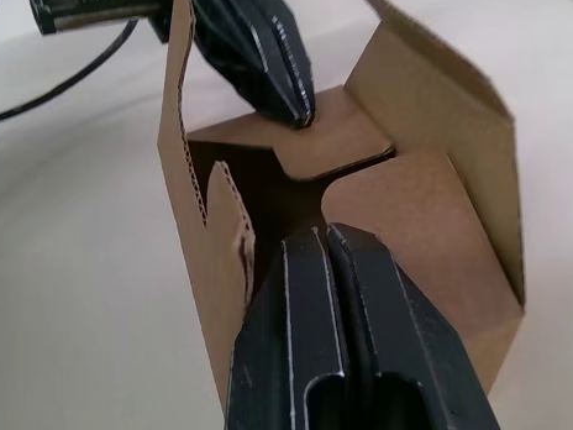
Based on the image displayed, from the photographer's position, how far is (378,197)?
112 millimetres

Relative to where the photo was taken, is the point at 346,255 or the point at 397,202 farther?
the point at 397,202

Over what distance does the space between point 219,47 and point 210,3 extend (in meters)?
0.014

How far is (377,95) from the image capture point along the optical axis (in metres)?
0.151

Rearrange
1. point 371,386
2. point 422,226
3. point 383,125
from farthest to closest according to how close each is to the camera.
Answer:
point 383,125
point 422,226
point 371,386

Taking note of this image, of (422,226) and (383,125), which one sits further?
(383,125)

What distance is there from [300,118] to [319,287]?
8.6 centimetres

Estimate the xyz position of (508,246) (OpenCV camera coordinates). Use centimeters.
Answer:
(4.8, 0.7, 10.5)

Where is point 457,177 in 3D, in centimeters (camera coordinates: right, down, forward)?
(4.1, -0.9, 11.8)

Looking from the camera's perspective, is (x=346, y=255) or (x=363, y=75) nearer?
(x=346, y=255)

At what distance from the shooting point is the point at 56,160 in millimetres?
277

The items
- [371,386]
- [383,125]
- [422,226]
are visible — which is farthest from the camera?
[383,125]

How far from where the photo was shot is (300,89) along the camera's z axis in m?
0.139

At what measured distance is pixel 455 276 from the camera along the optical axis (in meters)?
0.100

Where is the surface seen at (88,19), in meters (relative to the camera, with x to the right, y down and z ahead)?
(-0.068, -0.067, 0.166)

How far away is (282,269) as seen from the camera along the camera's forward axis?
7.3 centimetres

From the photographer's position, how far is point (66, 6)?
163 millimetres

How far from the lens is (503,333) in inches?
3.84

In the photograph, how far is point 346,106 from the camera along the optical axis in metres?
0.159

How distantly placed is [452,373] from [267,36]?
0.385ft
